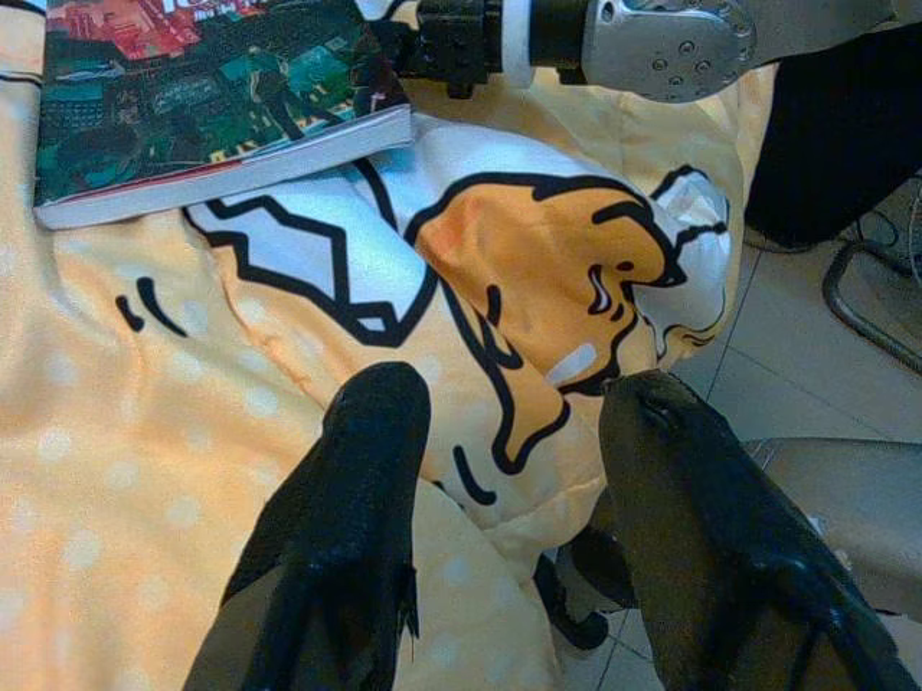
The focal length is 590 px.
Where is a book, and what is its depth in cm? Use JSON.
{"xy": [180, 101], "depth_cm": 23.9}
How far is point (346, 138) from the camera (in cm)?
22.6
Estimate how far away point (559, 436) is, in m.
0.26
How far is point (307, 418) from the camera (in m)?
0.21
